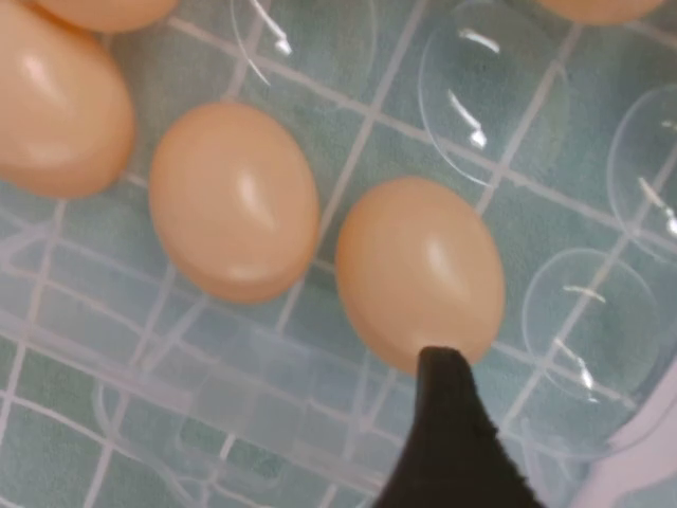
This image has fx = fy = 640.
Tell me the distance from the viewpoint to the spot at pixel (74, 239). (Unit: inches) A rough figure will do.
8 in
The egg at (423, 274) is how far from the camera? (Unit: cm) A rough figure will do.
16 cm
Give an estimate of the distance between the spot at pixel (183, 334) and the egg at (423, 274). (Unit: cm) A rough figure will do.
9 cm
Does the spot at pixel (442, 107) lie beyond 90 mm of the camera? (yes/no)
yes
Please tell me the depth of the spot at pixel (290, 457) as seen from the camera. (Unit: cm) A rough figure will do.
23 cm
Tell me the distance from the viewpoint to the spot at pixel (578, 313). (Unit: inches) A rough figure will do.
7 in
